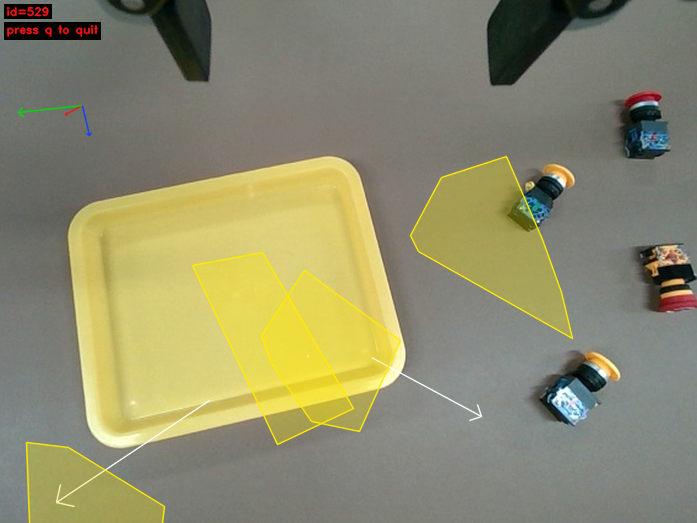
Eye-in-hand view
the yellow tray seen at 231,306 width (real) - 33.6 centimeters
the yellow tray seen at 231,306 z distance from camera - 53.3 centimeters
